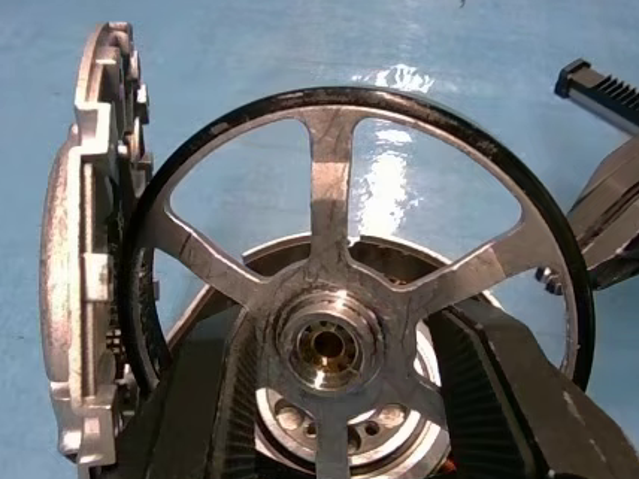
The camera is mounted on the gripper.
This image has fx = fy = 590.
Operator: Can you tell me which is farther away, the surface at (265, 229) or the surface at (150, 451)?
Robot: The surface at (265, 229)
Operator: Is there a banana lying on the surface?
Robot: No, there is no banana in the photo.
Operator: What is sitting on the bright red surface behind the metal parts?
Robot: The surface behind the metal parts is blue, not red.
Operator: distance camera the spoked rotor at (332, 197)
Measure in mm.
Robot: 92 millimetres
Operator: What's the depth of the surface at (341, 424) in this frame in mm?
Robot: 101 millimetres
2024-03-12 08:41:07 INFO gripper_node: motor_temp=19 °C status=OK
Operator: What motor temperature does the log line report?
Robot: The log line reports a motor temperature of 19 °C.
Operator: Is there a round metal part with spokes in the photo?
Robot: Yes, a round metal part with spokes is in the middle of the photo.
